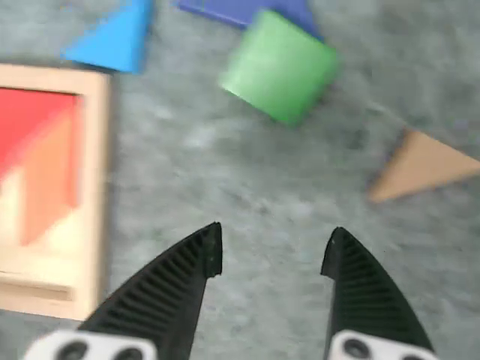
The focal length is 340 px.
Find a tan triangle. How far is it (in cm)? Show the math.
Pixel: (419, 164)
Endpoints: (410, 129), (426, 188)
Apparent size = √((426 - 410)² + (188 - 129)²) = 61 px
Physical size ≈ 2.6 cm
Depth = focal length × physical size / apparent size = 340 × 2.6 / 61 = 14.5 cm
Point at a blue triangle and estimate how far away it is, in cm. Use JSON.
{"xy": [112, 37], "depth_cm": 14.5}
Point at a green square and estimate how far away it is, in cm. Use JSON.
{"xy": [282, 63], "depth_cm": 13.5}
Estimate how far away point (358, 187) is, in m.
0.154
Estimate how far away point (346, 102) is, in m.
0.148
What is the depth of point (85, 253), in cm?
16.5
